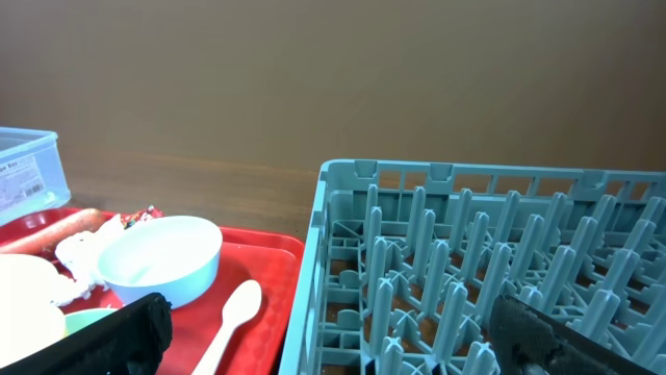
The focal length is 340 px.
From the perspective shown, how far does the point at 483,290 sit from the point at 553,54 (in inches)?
15.75

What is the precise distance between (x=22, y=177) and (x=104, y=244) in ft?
0.684

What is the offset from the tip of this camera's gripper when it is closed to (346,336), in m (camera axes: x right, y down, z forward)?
(0.014, 0.094, 0.195)

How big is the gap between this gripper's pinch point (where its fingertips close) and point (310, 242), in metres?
0.174

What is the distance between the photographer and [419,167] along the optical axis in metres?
0.420

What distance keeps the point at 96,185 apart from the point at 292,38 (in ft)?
1.385

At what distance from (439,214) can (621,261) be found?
186 mm

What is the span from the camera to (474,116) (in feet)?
1.827

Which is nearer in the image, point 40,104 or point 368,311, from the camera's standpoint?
point 368,311

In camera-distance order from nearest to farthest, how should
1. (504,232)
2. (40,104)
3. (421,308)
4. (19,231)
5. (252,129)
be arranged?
(421,308), (504,232), (19,231), (252,129), (40,104)

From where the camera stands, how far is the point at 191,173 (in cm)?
63.1

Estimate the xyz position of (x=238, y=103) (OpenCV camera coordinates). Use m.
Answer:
(-0.169, -0.154, 0.626)

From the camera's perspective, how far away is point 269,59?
583 mm

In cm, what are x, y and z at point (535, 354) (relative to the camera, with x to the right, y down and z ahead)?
(4.6, 3.8, 7.5)

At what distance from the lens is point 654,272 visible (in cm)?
38.2

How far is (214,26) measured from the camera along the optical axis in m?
0.576

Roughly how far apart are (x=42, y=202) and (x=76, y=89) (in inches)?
12.26

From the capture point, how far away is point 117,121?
0.693 meters

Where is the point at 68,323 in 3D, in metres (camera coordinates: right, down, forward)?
(-0.203, 0.106, 0.260)

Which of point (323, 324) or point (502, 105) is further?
point (502, 105)

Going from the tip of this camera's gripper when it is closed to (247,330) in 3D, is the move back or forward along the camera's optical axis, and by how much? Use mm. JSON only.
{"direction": "forward", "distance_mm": 215}

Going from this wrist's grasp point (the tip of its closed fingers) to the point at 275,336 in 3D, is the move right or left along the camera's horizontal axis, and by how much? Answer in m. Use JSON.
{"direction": "left", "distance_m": 0.049}

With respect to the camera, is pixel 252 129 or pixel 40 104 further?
pixel 40 104

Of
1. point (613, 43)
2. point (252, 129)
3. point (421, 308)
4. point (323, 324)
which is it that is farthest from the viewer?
point (252, 129)

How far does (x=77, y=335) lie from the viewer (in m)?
0.066

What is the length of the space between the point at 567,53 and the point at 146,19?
0.694 meters

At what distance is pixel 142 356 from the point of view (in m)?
0.082
